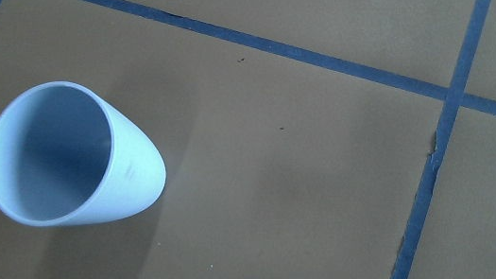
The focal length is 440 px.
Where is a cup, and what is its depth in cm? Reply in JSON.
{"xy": [68, 163], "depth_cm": 30.4}
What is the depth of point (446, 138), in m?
0.303
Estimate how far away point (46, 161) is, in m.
0.284
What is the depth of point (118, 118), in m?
0.249
